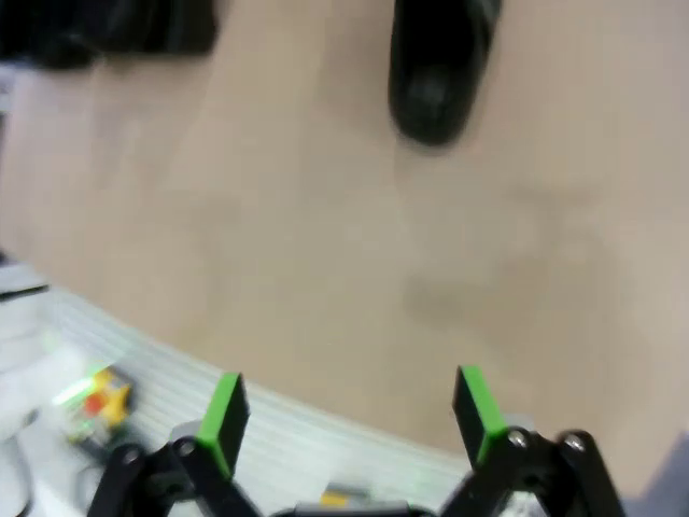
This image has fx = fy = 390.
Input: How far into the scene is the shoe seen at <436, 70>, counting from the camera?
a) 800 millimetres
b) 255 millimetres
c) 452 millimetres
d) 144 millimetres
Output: b
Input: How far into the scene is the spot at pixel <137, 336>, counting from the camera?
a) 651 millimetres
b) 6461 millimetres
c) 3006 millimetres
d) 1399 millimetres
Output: a
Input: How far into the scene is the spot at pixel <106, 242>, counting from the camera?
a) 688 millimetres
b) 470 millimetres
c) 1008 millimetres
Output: b
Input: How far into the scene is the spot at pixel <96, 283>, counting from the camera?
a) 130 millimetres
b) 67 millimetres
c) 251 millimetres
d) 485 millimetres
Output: d
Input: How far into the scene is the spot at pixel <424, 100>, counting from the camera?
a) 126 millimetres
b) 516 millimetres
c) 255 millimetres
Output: c
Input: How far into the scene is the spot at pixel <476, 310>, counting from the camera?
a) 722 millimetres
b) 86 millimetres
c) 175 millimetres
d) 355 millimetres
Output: d
